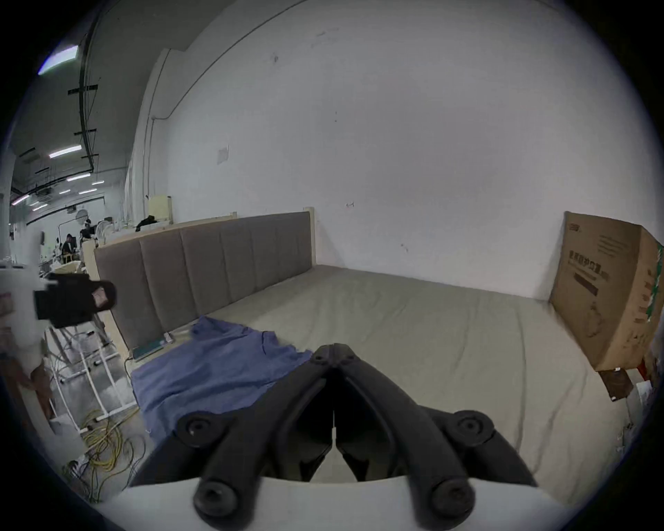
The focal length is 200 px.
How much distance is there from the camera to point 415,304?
74.5cm

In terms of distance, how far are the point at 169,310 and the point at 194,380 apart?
1.051 ft

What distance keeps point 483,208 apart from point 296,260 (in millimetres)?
1055

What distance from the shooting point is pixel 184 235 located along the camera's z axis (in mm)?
565

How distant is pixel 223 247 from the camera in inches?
28.19

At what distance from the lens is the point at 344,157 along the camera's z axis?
1040mm

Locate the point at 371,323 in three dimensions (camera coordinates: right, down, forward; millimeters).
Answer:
(133, 193, 636)

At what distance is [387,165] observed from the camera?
3.076 ft

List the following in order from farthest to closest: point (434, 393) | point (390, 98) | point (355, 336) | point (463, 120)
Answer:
1. point (390, 98)
2. point (463, 120)
3. point (355, 336)
4. point (434, 393)

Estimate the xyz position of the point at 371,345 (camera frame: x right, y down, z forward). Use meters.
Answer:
(0.113, 0.229, 0.527)

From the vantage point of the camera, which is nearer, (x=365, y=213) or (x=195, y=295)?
(x=195, y=295)

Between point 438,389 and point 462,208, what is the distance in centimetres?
83.6

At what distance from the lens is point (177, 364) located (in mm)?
385

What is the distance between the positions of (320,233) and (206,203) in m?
1.635

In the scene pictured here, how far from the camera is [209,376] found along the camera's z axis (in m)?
0.379

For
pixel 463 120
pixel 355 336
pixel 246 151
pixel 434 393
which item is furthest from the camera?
pixel 246 151

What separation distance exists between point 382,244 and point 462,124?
0.804 m

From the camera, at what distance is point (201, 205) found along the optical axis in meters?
2.008

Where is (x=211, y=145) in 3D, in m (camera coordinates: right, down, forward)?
(-1.343, -1.341, 1.655)

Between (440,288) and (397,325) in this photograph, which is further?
(440,288)

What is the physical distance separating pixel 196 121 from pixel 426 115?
280.3cm

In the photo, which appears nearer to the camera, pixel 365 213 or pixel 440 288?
pixel 440 288

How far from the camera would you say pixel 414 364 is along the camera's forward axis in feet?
1.436
